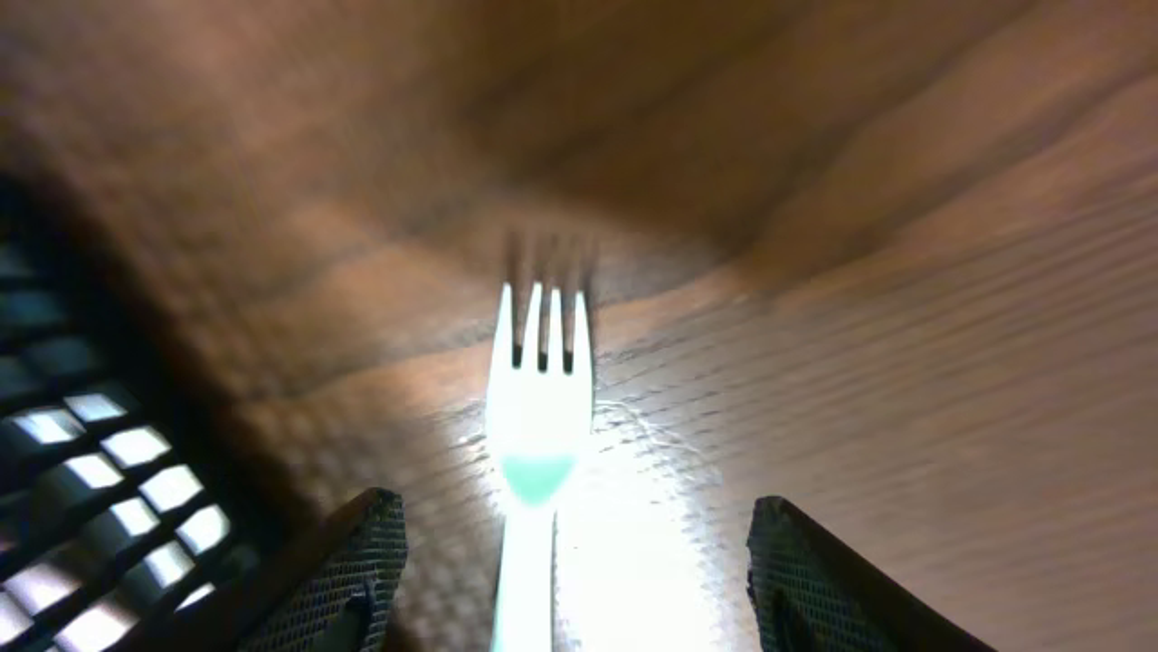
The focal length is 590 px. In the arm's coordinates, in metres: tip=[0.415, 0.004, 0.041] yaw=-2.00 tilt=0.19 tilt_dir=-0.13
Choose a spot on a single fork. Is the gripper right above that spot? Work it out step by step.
Single fork: at (540, 408)
Where the gripper would land: (586, 413)
Gap right in the picture ≈ -0.012 m
Gap up in the picture ≈ 0.001 m
Picture right, in the arm's axes = (cos(yaw), sin(yaw)) = (cos(-2.00), sin(-2.00)) = (-0.416, -0.909)
Picture up, in the arm's axes = (-sin(yaw), cos(yaw)) = (0.909, -0.416)
Move = gap right * picture right + gap up * picture up = -0.012 * (-0.416, -0.909) + 0.001 * (0.909, -0.416) = (0.006, 0.010) m
Target = tip + move = (0.415, 0.004) + (0.006, 0.010) = (0.421, 0.014) m
Length of the move = sqrt(0.006^2 + 0.010^2) = 0.012 m
Lined up (within 0.02 m)? 0.012 < 0.02, so yes
